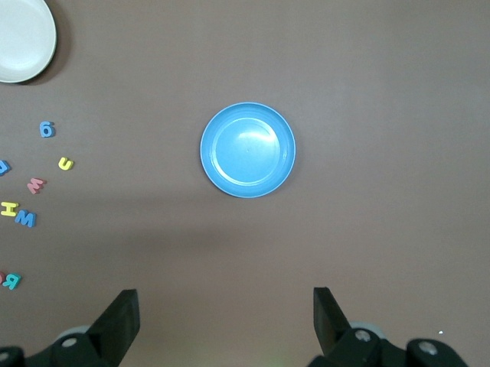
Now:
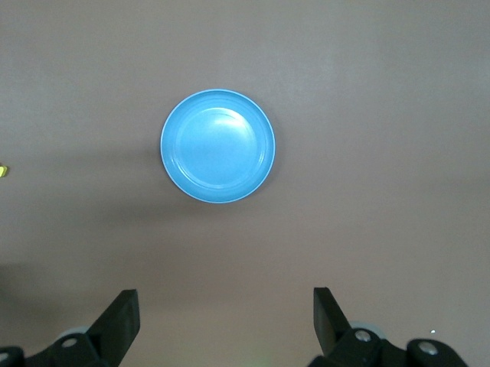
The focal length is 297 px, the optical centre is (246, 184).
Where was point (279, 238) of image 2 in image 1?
[296, 233]
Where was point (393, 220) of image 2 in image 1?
[398, 221]
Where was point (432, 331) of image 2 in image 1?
[440, 332]
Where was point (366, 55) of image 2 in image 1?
[372, 79]
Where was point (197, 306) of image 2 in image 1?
[221, 293]
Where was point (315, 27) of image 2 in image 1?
[330, 56]
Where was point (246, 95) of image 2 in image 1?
[273, 109]
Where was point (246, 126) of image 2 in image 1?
[271, 134]
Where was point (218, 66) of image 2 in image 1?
[250, 84]
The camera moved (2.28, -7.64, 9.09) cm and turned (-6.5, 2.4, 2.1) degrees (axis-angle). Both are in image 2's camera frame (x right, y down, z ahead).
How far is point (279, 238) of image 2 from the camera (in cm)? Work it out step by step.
Match in image 1: (296, 233)
Lens distortion: small
Without the rotation = (296, 233) rotated by (6.5, -2.4, -2.1) degrees = (284, 197)
Disparity in y = 197 − 238 = -41 px
Pixels from centre = 197 − 184 = 13 px
Depth = (focal length × move down − pixels from centre × move ahead) / disparity = (297 × (-7.64) − 13 × 9.09) / (-41) = (-2269.08 − 118.17) / (-41) = -2387.25 / (-41) = 58.2 cm
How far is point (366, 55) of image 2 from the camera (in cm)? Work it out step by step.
Match in image 1: (372, 79)
Lens distortion: small
Without the rotation = (372, 79) rotated by (6.5, -2.4, -2.1) degrees = (359, 37)
Disparity in y = 37 − 55 = -18 px
Pixels from centre = 37 − 184 = -147 px
Depth = (focal length × move down − pixels from centre × move ahead) / disparity = (297 × (-7.64) − (-147) × 9.09) / (-18) = (-2269.08 − (-1336.23)) / (-18) = -932.85 / (-18) = 51.8 cm
